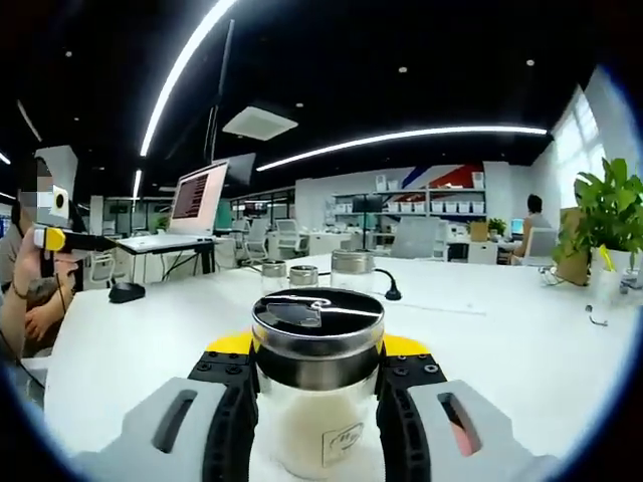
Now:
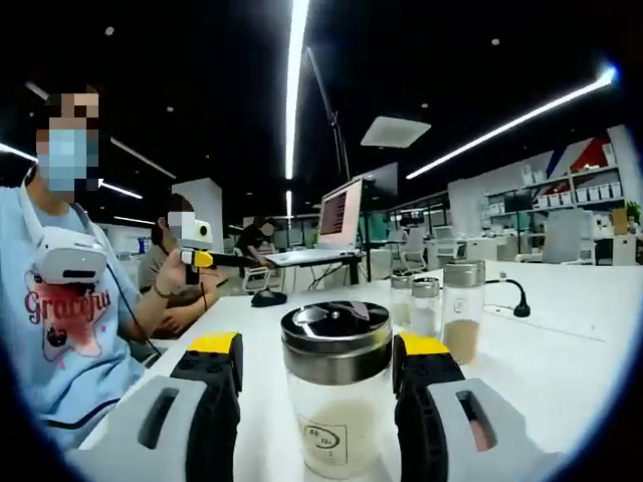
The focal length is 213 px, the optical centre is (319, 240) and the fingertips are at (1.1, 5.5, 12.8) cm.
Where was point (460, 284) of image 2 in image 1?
[350, 271]
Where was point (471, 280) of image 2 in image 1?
[361, 267]
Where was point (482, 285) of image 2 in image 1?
[371, 272]
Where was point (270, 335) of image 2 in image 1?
[138, 337]
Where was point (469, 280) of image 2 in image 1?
[359, 267]
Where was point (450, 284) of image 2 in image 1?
[339, 271]
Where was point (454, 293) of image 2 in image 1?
[341, 279]
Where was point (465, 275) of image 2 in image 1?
[356, 263]
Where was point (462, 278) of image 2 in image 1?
[352, 265]
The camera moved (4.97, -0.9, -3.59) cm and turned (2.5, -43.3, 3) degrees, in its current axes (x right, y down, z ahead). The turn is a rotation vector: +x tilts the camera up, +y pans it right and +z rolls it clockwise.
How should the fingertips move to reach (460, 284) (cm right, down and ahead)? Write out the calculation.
In image 1: (350, 271)
Lens distortion: too large to triangulate
Estimated depth: about 19.3 cm
Right of the camera: about 15.5 cm
Down from the camera: about 4.9 cm
Offset = (right, down, depth) - fingertips = (15.5, 4.9, 19.3) - (1.1, 5.5, 12.8) = (14.4, -0.6, 6.5) cm
Between the fingers? no
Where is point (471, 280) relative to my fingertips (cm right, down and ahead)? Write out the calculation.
In image 1: (361, 267)
Lens distortion: too large to triangulate
Estimated depth: about 18.5 cm
Right of the camera: about 16.5 cm
Down from the camera: about 4.4 cm
Offset = (right, down, depth) - fingertips = (16.5, 4.4, 18.5) - (1.1, 5.5, 12.8) = (15.4, -1.1, 5.7) cm
Between the fingers? no
